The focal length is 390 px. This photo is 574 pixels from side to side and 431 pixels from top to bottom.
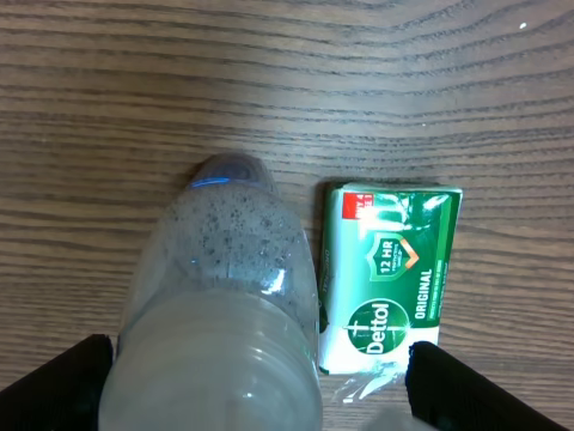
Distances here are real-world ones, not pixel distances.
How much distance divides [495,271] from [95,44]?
21.9 cm

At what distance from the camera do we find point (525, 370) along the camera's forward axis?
0.220m

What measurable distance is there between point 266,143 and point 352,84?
1.83 inches

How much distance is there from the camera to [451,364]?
80 mm

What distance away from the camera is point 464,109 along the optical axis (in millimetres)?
184

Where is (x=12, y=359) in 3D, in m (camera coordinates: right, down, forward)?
(-0.141, 0.074, 0.189)

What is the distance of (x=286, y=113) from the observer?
0.176 metres

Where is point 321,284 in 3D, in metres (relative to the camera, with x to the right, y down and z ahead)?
(0.015, 0.031, 0.178)

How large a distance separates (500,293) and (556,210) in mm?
50

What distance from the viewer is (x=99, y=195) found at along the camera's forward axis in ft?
0.576

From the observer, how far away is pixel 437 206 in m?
0.166

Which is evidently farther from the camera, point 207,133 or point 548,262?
point 548,262

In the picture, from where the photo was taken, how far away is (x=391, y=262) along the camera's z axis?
0.552ft

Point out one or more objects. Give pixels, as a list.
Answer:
- bottle (224, 263)

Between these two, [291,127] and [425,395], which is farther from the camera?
[291,127]

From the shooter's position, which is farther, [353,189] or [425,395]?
[353,189]

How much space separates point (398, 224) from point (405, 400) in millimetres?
112

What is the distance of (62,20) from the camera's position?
15.8 centimetres
